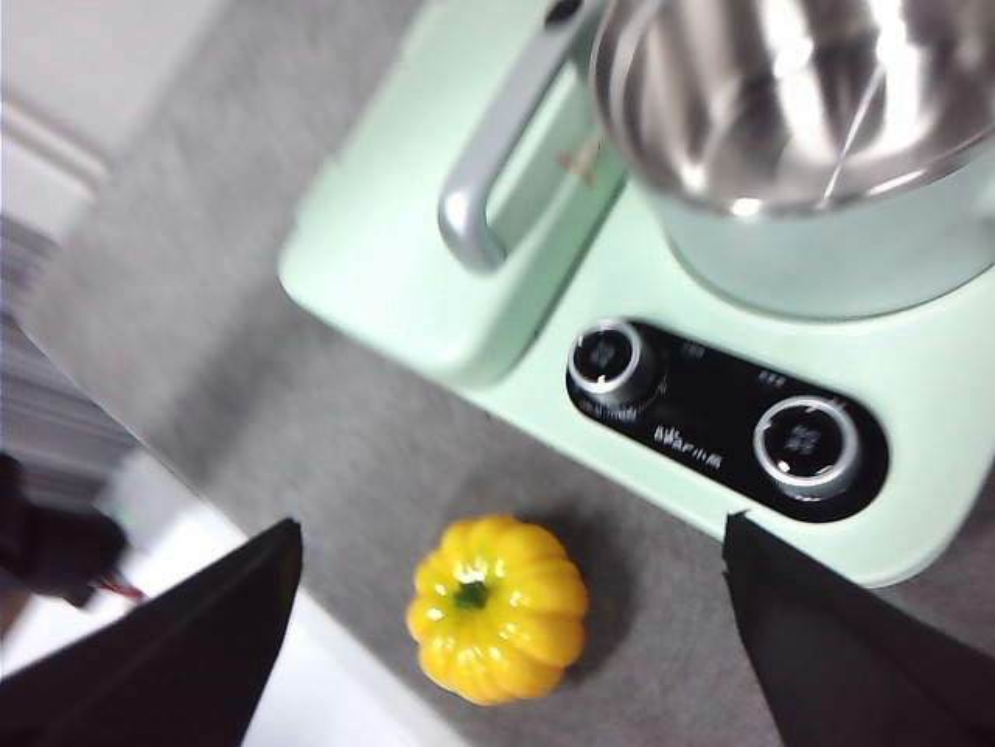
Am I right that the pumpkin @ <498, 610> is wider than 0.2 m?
No.

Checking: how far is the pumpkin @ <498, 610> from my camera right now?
Approximately 0.30 m.

